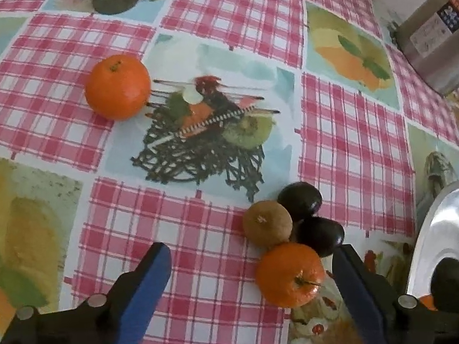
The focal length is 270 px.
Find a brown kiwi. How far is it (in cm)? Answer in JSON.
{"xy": [267, 223], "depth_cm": 13.6}
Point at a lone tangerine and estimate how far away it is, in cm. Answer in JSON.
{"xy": [117, 86], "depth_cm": 12.5}
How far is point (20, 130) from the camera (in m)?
0.123
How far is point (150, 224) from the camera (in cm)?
13.7
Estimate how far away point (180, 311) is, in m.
0.126
